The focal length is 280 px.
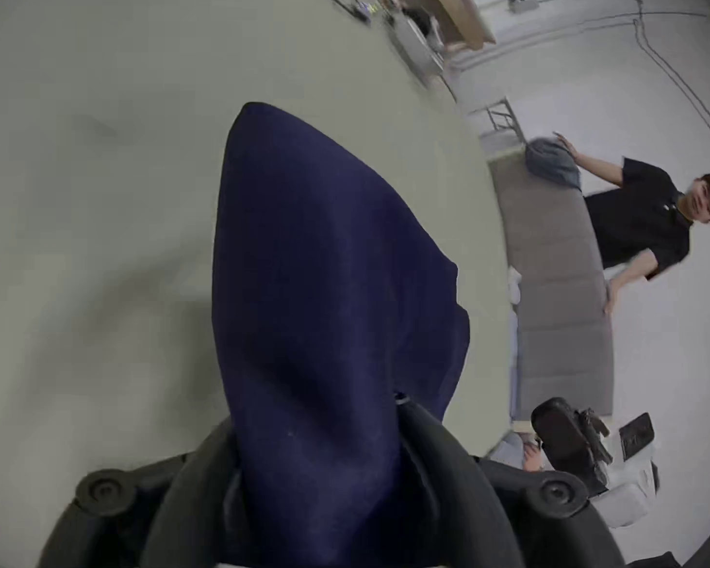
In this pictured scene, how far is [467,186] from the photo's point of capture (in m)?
0.595

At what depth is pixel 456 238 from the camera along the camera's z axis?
45.1 centimetres

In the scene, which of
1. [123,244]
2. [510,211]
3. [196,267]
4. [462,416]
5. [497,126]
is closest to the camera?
[123,244]

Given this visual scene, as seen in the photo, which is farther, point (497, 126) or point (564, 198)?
point (497, 126)

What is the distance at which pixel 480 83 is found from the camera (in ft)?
9.365

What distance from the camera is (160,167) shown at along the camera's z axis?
11.1 cm

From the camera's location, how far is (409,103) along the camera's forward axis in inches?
15.88

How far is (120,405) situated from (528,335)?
3.542ft

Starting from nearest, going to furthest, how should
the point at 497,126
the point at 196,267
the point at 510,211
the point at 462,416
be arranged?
the point at 196,267
the point at 462,416
the point at 510,211
the point at 497,126

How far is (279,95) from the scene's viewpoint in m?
0.179

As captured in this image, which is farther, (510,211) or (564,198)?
(510,211)

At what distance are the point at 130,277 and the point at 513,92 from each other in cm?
401.2

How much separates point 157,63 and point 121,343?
16.4cm

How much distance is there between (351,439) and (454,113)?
37.26 inches

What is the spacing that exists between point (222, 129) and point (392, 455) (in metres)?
0.186

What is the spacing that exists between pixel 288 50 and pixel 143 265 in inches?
9.10

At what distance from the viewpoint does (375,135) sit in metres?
0.284

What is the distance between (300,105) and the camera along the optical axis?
196 mm

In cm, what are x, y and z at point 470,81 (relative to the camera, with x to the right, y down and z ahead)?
(162.9, -270.3, 287.1)

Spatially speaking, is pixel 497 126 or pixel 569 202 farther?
pixel 497 126

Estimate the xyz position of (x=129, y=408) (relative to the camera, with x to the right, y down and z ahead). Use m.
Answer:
(-0.100, 0.058, 0.089)

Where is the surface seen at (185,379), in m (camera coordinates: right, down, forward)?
(-0.082, 0.048, 0.113)

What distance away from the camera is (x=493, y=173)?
43.78 inches
